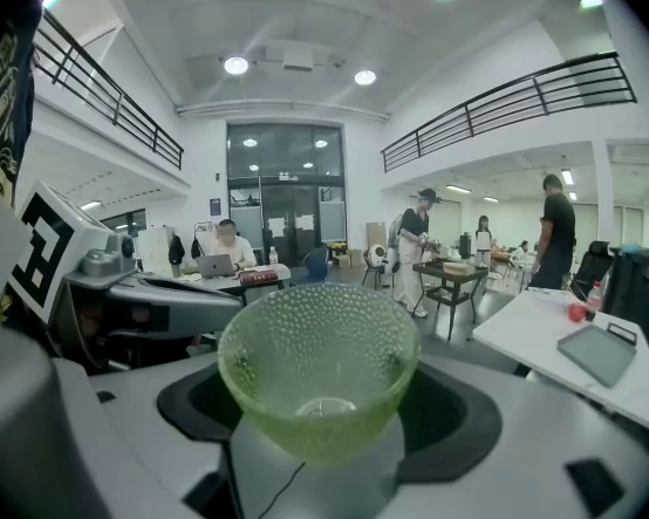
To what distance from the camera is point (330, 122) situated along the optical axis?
4.839 metres

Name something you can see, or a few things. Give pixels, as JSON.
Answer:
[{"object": "green dimpled cup", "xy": [319, 357]}]

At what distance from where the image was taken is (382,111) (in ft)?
15.510

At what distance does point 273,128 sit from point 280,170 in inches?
55.73

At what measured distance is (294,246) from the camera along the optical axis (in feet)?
17.311

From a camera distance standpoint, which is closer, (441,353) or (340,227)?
(441,353)

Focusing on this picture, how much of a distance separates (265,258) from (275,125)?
13.444 feet

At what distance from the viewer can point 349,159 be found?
5134mm

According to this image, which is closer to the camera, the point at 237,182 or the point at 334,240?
the point at 237,182

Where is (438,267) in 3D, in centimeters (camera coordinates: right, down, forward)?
(116.5, 7.4, 162.8)

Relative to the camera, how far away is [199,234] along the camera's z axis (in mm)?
3976

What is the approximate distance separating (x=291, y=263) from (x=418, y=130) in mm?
5133

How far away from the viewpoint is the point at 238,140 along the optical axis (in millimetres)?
4355

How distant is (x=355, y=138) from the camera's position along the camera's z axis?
5.076m

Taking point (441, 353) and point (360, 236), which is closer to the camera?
point (441, 353)

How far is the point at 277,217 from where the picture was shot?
5026mm

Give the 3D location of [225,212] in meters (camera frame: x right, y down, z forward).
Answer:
(-2.649, -1.284, 4.311)

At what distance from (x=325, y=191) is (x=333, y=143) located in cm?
169.5
